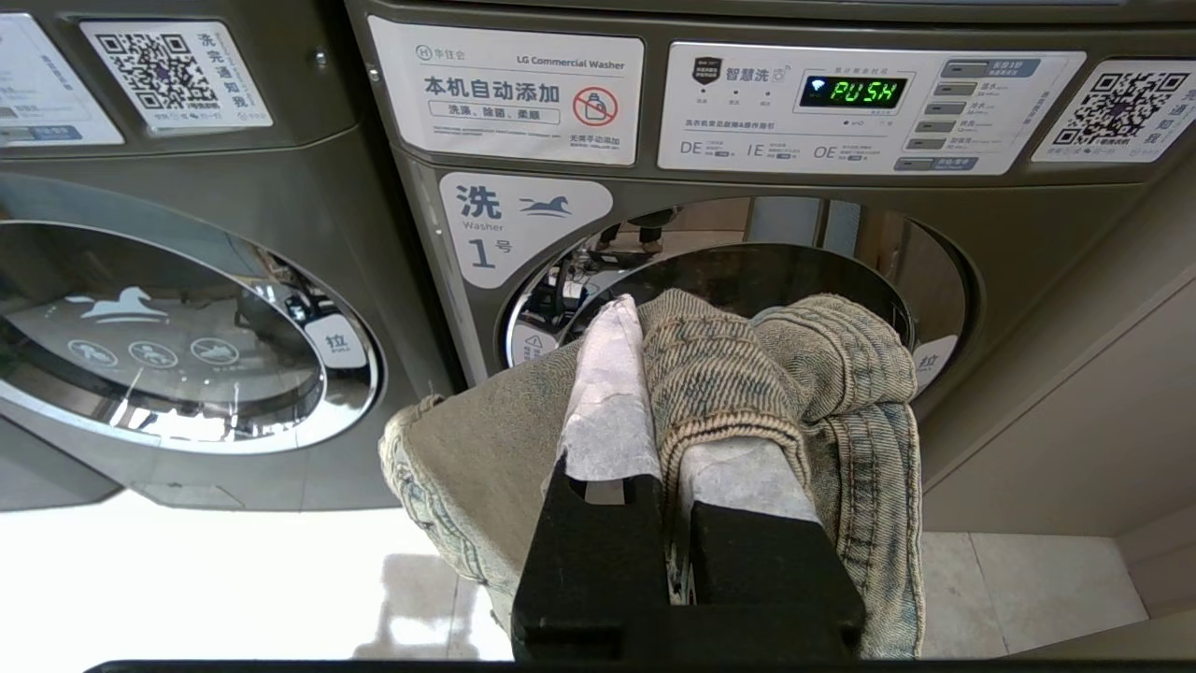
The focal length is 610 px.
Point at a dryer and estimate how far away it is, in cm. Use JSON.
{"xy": [932, 138], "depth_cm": 45.2}
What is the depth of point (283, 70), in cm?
46.1
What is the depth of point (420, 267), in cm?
69.2
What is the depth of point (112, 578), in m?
1.116
